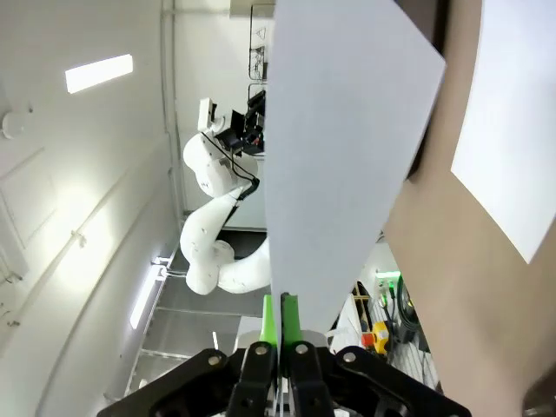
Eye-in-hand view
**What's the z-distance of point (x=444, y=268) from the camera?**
0.44 m

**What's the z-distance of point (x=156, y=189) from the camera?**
3.82 m

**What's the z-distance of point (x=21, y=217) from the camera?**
1.68 m

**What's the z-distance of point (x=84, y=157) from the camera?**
2.34 m

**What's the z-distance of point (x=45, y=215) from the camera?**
1.93 m

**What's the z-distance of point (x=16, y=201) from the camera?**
1.62 m

